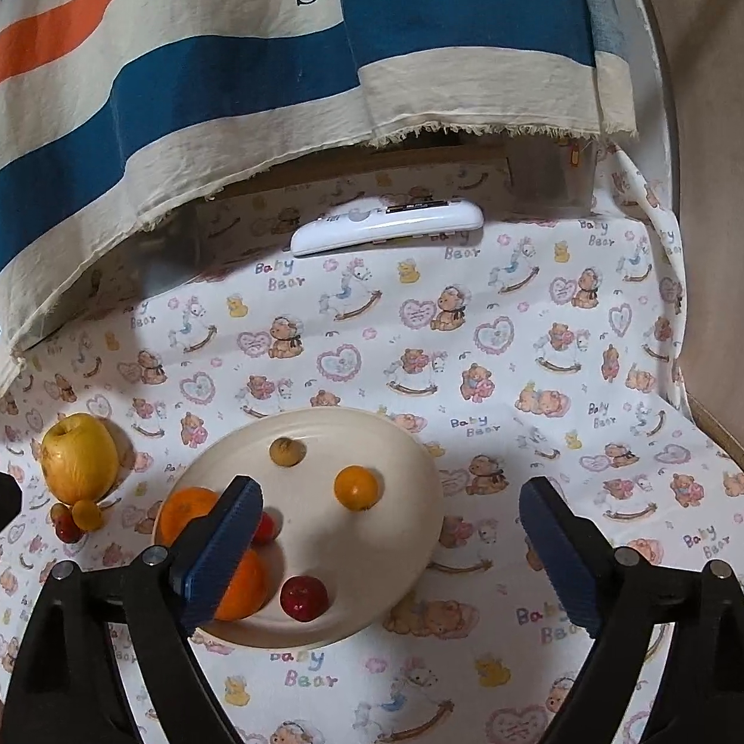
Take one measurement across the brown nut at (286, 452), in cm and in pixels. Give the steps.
Real size ≈ 2.8 cm
Edges: (268, 449), (305, 456)
Apparent size = √((305 - 268)² + (456 - 449)²) = 38 px
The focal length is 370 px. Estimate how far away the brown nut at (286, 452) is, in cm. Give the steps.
Distance = focal length × real size / apparent size = 370 × 2.8 / 38 = 27.3 cm
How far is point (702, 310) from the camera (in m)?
0.237
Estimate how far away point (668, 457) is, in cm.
23.3
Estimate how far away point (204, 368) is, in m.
0.285
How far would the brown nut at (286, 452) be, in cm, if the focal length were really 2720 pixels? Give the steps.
Distance = focal length × real size / apparent size = 2720 × 2.8 / 38 = 200.4 cm
